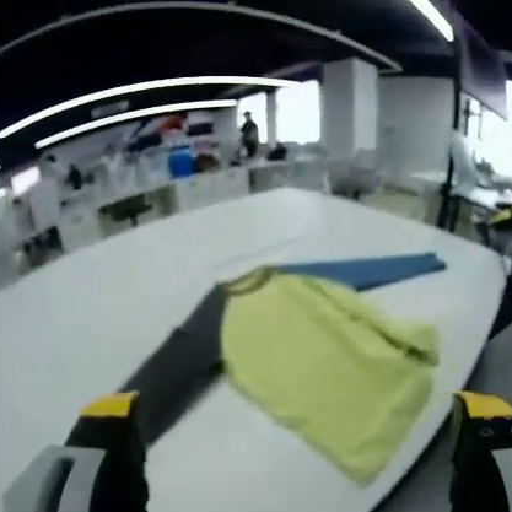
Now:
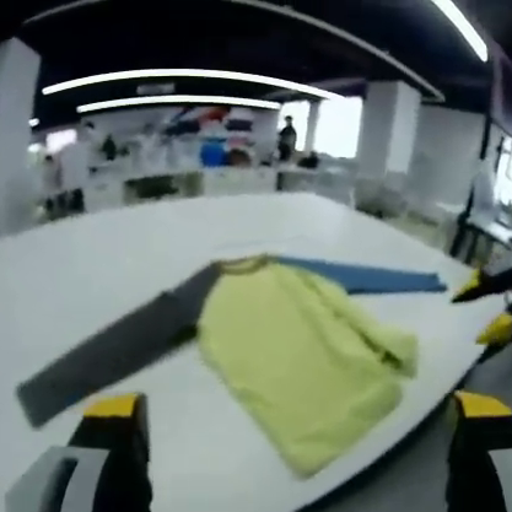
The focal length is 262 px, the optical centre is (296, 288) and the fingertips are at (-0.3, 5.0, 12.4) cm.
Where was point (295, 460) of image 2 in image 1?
[356, 469]
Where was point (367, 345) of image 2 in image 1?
[389, 343]
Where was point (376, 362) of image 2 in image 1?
[401, 358]
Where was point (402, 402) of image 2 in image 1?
[433, 390]
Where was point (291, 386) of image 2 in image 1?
[331, 400]
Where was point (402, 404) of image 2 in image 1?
[433, 393]
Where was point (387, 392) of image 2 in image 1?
[418, 385]
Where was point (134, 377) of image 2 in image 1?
[174, 427]
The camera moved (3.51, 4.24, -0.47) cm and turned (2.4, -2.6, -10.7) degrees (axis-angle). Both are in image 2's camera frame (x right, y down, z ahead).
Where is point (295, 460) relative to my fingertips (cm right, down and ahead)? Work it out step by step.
In image 1: (356, 469)
Lens distortion: too large to triangulate
Estimated depth ≈ 22.0 cm
Right of the camera ≈ -0.1 cm
Down from the camera ≈ 17.1 cm
Offset = (right, down, depth) - fingertips = (-0.1, 17.1, 22.0) - (-0.3, 5.0, 12.4) = (0.2, 12.1, 9.6) cm
Would the fingertips close on that exact spot? no
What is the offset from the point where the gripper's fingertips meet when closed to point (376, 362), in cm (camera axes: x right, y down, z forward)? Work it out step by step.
In image 1: (401, 358)
Lens distortion: too large to triangulate
Estimated depth ≈ 32.5 cm
Right of the camera ≈ 10.6 cm
Down from the camera ≈ 9.9 cm
Offset = (right, down, depth) - fingertips = (10.6, 9.9, 32.5) - (-0.3, 5.0, 12.4) = (10.9, 4.9, 20.1) cm
Would the fingertips close on that exact spot? no
